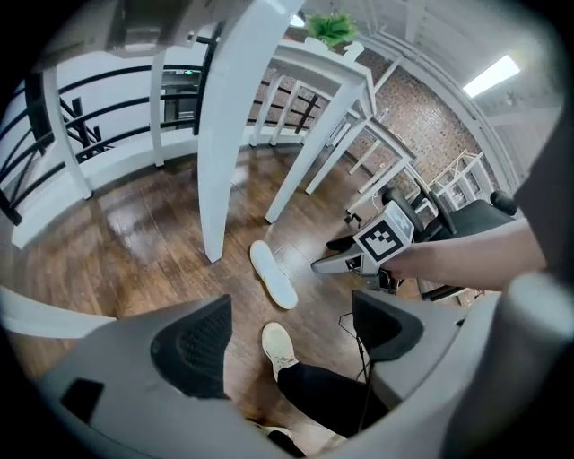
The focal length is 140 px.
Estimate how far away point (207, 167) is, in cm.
20.0
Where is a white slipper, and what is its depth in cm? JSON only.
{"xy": [278, 284], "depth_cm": 62.2}
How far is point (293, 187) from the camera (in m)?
0.61
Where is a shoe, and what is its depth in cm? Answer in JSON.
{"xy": [275, 342], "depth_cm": 44.9}
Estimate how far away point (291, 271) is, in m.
0.70
